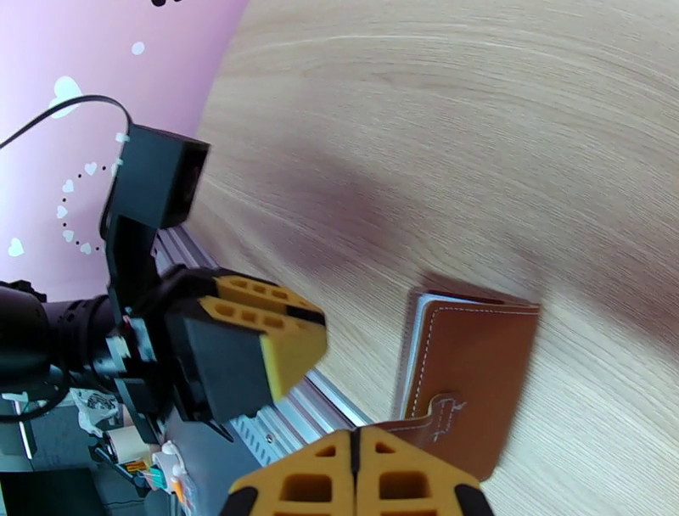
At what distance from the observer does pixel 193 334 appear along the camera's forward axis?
0.466 feet

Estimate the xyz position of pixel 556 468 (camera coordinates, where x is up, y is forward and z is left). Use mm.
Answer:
(-118, 156, -118)

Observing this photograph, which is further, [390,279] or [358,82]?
[358,82]

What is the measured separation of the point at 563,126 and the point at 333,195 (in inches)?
7.10

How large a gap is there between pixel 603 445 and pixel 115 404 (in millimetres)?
956

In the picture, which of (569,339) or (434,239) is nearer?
(569,339)

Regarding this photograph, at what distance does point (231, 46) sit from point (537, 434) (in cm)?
58.6

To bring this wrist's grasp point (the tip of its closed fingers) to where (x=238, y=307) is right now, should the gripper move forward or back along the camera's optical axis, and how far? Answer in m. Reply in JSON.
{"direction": "forward", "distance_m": 0.074}

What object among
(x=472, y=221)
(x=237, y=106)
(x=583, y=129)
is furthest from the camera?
(x=237, y=106)

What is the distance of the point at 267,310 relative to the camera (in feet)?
0.607

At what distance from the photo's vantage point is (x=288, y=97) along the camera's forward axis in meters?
0.327

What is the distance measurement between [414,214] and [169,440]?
24.89 inches

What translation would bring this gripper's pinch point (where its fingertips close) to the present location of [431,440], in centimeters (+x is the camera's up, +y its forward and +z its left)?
(-3.1, 5.8, -3.3)

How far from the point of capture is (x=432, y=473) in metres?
0.066

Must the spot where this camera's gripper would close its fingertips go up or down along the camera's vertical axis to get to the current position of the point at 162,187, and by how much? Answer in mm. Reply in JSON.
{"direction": "up", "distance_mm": 83}

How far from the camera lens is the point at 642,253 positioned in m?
0.135

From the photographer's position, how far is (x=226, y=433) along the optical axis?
1.270 feet

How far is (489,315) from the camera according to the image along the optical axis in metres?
0.155

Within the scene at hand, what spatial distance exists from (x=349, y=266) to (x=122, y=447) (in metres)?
0.688

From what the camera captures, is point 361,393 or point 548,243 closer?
point 548,243

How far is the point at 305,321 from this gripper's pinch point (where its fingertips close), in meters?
0.088

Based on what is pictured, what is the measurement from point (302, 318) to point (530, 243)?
130mm

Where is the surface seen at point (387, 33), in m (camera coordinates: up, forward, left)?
(0.191, 0.246, -0.027)

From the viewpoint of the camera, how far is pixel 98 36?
1.115 ft

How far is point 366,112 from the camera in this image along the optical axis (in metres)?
0.259

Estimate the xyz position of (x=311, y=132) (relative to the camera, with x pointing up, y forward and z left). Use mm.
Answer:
(119, 302, 39)

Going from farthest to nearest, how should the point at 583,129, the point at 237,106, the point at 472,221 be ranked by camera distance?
the point at 237,106
the point at 472,221
the point at 583,129
